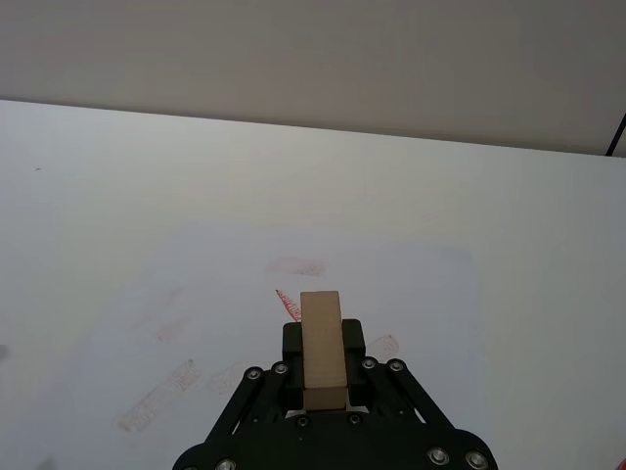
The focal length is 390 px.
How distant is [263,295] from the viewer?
0.236m

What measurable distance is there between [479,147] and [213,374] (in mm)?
300

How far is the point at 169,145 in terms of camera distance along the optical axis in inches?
15.58

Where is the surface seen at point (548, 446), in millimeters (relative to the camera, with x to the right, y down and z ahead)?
(104, 93, 168)

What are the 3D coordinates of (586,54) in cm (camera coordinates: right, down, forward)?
(21.3, -14.0, 29.5)

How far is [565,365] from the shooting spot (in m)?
0.195

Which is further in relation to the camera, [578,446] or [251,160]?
[251,160]

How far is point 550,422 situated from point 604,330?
0.069 m

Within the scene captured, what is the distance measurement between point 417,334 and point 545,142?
0.248 m

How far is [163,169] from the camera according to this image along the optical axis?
0.358m

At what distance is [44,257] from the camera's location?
0.906 feet

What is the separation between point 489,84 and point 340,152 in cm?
14.1

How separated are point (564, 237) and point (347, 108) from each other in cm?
22.9

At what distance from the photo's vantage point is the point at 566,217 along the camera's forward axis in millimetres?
274

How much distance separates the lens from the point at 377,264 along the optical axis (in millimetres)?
250

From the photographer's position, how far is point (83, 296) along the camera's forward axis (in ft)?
0.805

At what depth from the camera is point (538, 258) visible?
24.8 cm

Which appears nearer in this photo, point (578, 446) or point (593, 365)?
point (578, 446)

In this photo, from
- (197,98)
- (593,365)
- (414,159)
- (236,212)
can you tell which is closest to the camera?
(593,365)

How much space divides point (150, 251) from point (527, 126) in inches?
13.20

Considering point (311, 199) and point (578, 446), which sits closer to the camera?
point (578, 446)

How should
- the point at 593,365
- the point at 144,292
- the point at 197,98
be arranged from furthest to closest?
the point at 197,98, the point at 144,292, the point at 593,365

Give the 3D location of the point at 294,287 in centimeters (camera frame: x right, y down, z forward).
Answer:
(-1.0, 3.2, 23.9)
